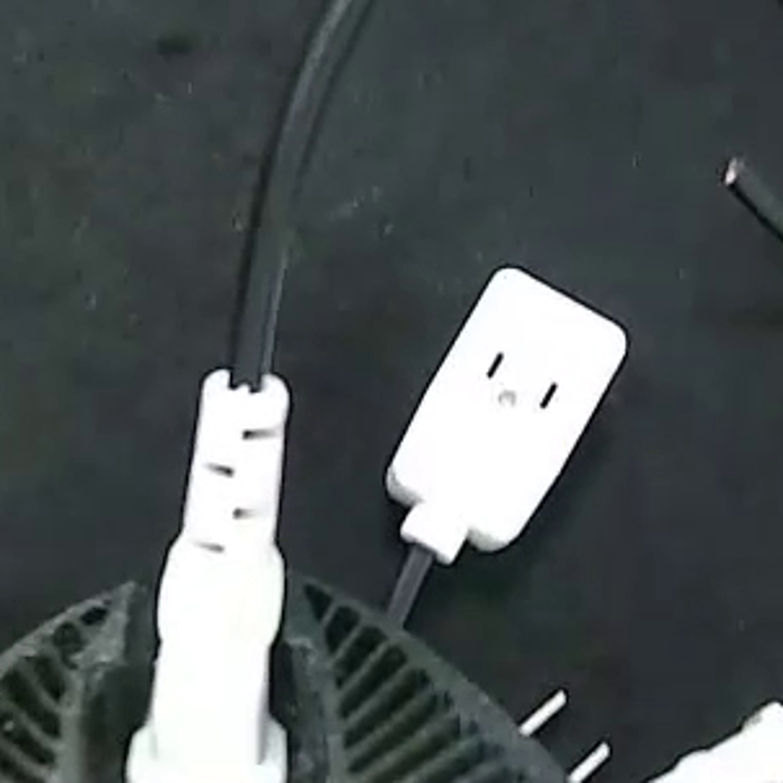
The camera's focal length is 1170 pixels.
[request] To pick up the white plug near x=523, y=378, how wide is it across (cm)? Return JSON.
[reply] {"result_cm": 3.0}
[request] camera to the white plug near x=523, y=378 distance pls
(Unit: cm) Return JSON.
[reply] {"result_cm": 22.8}
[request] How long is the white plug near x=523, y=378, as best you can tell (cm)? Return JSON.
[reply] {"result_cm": 5.7}
